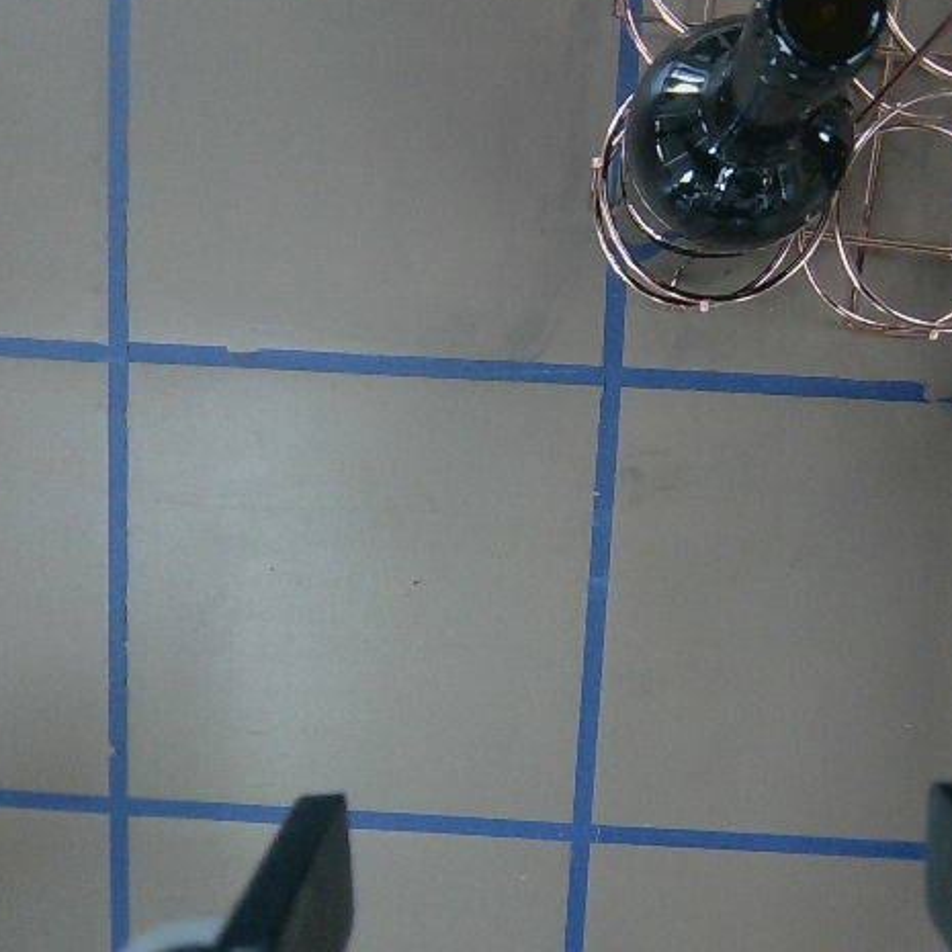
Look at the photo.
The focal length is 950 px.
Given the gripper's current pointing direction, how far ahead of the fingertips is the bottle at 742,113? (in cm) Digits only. 10.8
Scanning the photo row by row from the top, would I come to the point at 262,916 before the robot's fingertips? no
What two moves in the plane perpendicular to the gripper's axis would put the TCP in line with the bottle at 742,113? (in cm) right 3.6; up 13.9
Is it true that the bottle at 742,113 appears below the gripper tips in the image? no
